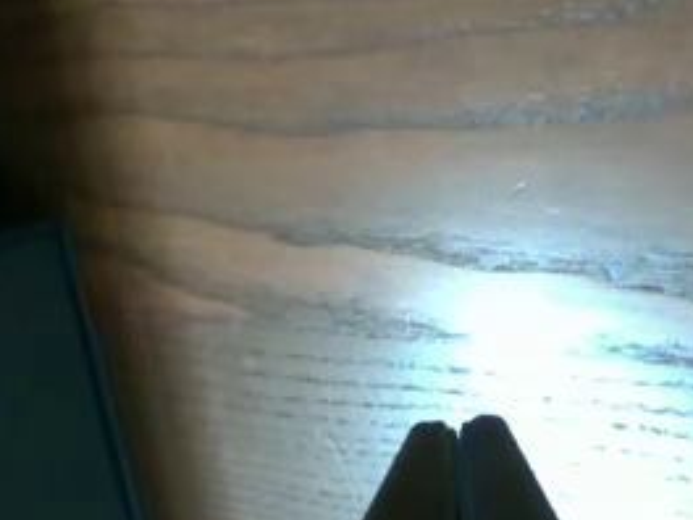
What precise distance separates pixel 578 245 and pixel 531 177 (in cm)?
1.6

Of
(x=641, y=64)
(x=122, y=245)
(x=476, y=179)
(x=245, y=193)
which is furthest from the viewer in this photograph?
(x=122, y=245)

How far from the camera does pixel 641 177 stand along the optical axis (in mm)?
151

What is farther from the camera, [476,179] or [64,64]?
[64,64]

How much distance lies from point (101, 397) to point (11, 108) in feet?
0.27

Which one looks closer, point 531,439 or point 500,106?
point 500,106

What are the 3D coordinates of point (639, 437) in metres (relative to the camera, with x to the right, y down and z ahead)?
(0.059, 0.035, 0.168)

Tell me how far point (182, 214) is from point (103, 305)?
4.4 centimetres

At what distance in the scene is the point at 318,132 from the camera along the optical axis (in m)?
0.19

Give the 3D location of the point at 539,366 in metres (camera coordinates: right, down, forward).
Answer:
(0.040, 0.022, 0.176)

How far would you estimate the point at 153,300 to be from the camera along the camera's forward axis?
234mm

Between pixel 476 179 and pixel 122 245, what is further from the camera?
pixel 122 245

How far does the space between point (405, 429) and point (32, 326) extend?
0.328 feet

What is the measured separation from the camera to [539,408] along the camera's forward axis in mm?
179

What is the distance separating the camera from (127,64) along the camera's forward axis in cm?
21.2

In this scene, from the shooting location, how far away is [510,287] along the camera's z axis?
0.569 ft

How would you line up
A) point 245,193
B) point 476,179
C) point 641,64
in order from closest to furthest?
point 641,64 < point 476,179 < point 245,193

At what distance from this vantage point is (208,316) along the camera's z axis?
0.22m

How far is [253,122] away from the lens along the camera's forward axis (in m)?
0.20

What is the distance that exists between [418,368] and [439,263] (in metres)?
0.03

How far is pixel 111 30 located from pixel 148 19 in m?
0.01

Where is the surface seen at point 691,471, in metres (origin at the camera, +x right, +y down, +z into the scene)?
(0.068, 0.041, 0.165)

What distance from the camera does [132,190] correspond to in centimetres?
22.5
